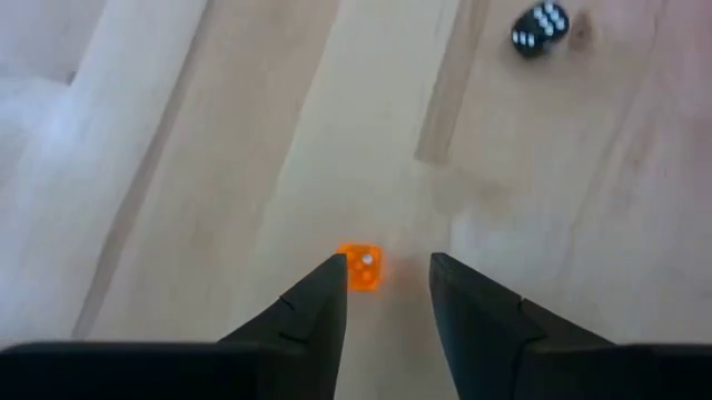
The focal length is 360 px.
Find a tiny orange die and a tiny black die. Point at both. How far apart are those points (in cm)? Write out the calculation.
Tiny orange die: at (359, 268), depth ~ 11.4 cm
Tiny black die: at (540, 27), depth ~ 12.2 cm
Offset across the image ~ 10.2 cm
Depth offset = 12.2 - 11.4 = 0.8 cm
Straight-line distance = sqrt(offset across the image**2 + depth offset**2) = sqrt(10.2**2 + 0.8**2) = 10.2 cm
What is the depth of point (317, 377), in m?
0.064
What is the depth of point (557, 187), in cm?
12.6
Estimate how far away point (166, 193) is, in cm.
12.7
